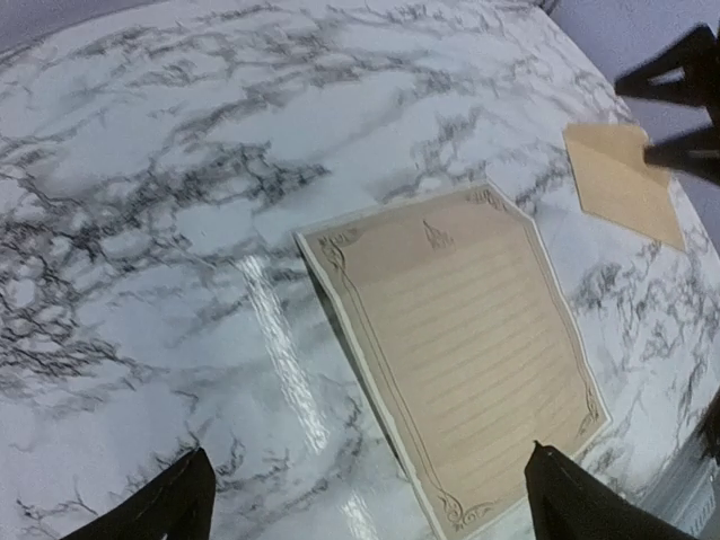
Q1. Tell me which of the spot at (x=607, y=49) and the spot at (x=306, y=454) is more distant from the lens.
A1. The spot at (x=607, y=49).

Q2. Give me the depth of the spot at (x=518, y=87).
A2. 41.2 cm.

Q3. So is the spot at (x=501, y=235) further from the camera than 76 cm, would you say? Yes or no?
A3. No.

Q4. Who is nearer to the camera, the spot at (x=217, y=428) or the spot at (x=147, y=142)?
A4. The spot at (x=217, y=428).

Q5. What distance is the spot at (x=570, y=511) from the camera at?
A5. 6.6 cm.

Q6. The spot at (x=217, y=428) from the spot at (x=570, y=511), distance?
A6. 19.8 cm.

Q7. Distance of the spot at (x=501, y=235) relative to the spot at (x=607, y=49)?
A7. 56.7 cm.

